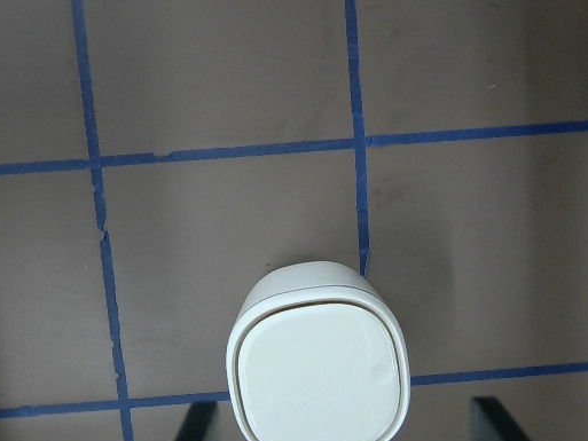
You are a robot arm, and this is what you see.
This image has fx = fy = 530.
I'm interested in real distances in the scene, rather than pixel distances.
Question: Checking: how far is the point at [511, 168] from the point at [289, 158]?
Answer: Approximately 20.5 centimetres

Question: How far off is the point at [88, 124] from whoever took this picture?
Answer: Approximately 47.9 centimetres

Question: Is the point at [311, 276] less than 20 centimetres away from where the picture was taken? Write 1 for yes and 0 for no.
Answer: 0

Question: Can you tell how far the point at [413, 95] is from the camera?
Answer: Approximately 47.9 centimetres

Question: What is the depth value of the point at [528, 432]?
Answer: Approximately 52.6 centimetres

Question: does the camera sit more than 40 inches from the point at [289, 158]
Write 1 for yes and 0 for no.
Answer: 0

